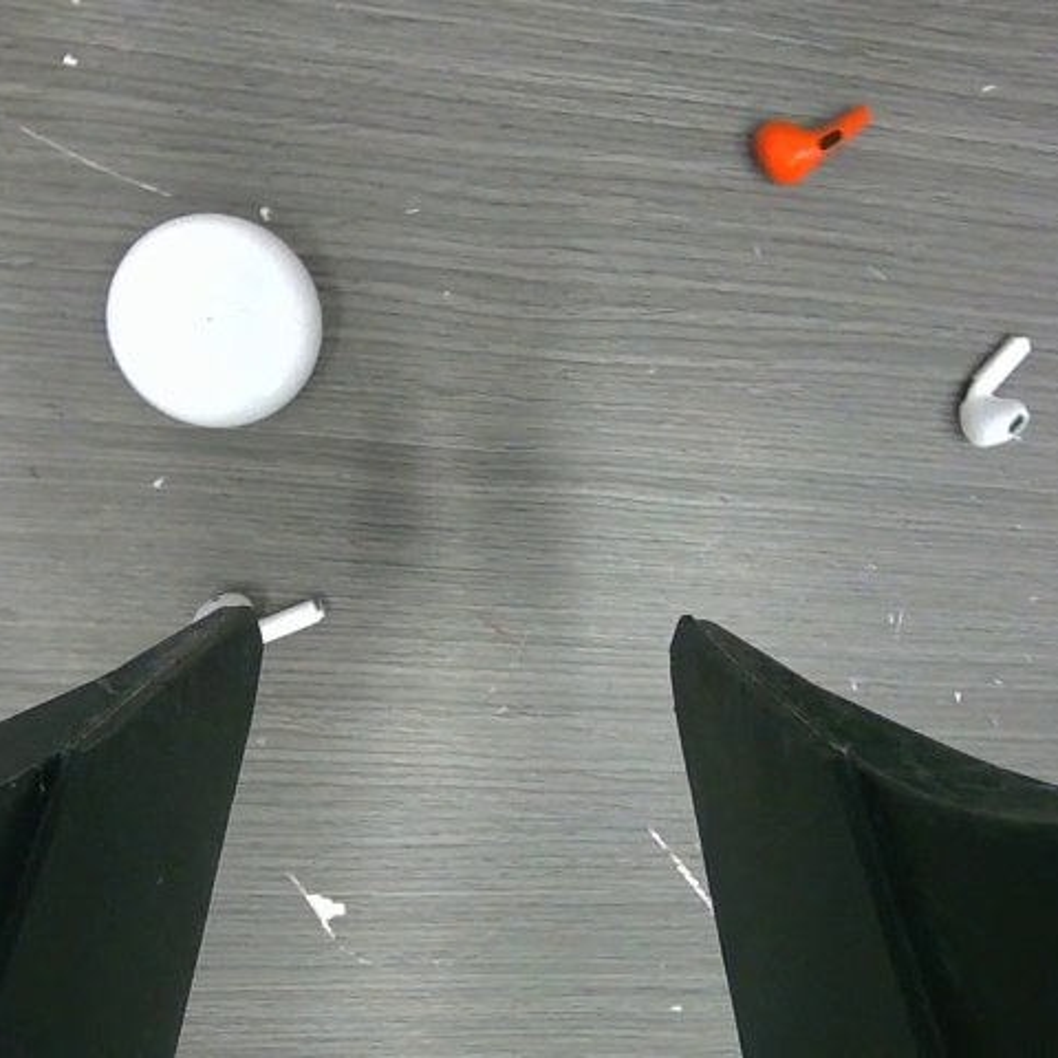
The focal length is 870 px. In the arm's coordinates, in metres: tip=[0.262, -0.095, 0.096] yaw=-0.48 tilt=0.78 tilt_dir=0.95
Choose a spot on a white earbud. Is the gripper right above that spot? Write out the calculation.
White earbud: at (986, 397)
Spot straight below the gripper: (421, 561)
Error right in the image ≈ 0.154 m
Error up in the image ≈ 0.045 m
Image right, in the arm's axes = (cos(yaw), sin(yaw)) = (cos(-0.48), sin(-0.48)) = (0.887, -0.462)
Image up, in the arm's axes = (-sin(yaw), cos(yaw)) = (0.462, 0.887)
Move = error right · image right + error up · image up = 0.154 · (0.887, -0.462) + 0.045 · (0.462, 0.887) = (0.157, -0.031) m
Goal = tip + move = (0.262, -0.095) + (0.157, -0.031) = (0.419, -0.126) m
Distance to move = √(0.157² + (-0.031)²) = 0.160 m
Lined up (within 0.02 m)? 0.160 ≥ 0.02, so no
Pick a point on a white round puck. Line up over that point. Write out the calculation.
White round puck: at (212, 320)
Spot straight below the gripper: (421, 561)
Error right in the image ≈ -0.050 m
Error up in the image ≈ 0.060 m
Image right, in the arm's axes = (cos(yaw), sin(yaw)) = (cos(-0.48), sin(-0.48)) = (0.887, -0.462)
Image up, in the arm's axes = (-sin(yaw), cos(yaw)) = (0.462, 0.887)
Move = error right · image right + error up · image up = -0.050 · (0.887, -0.462) + 0.060 · (0.462, 0.887) = (-0.017, 0.076) m
Goal = tip + move = (0.262, -0.095) + (-0.017, 0.076) = (0.245, -0.019) m
Distance to move = √((-0.017)² + 0.076²) = 0.078 m
Lined up before the move (within 0.02 m)? 0.078 ≥ 0.02, so no
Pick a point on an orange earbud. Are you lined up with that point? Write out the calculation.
Orange earbud: at (805, 148)
Spot straight below the gripper: (421, 561)
Error right in the image ≈ 0.095 m
Error up in the image ≈ 0.106 m
Image right, in the arm's axes = (cos(yaw), sin(yaw)) = (cos(-0.48), sin(-0.48)) = (0.887, -0.462)
Image up, in the arm's axes = (-sin(yaw), cos(yaw)) = (0.462, 0.887)
Move = error right · image right + error up · image up = 0.095 · (0.887, -0.462) + 0.106 · (0.462, 0.887) = (0.133, 0.050) m
Goal = tip + move = (0.262, -0.095) + (0.133, 0.050) = (0.395, -0.045) m
Distance to move = √(0.133² + 0.050²) = 0.142 m
Lined up (within 0.02 m)? 0.142 ≥ 0.02, so no
